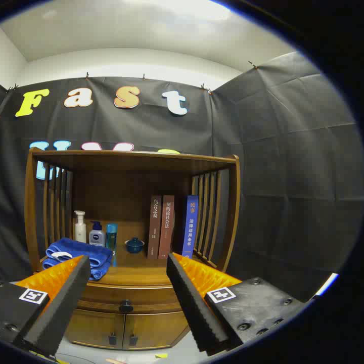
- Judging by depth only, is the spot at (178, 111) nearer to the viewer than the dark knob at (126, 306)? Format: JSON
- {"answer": false}
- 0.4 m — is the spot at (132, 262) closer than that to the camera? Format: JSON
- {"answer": false}
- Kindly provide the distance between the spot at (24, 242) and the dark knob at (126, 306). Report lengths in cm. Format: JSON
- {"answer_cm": 109.2}
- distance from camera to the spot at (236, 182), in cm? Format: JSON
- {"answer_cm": 43.7}
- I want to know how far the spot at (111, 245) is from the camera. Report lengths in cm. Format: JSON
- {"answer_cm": 52.2}
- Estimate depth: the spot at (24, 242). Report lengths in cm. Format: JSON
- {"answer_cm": 71.6}
